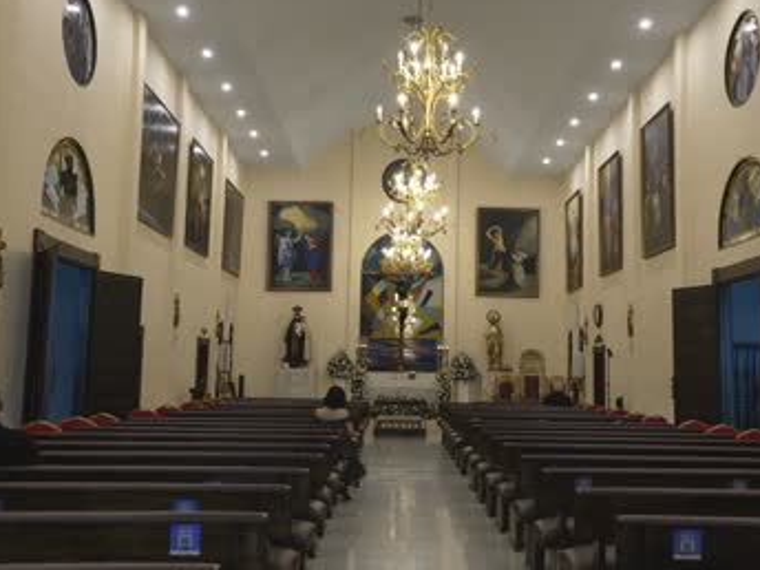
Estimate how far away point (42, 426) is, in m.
7.359
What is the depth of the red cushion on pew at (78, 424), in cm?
806.2
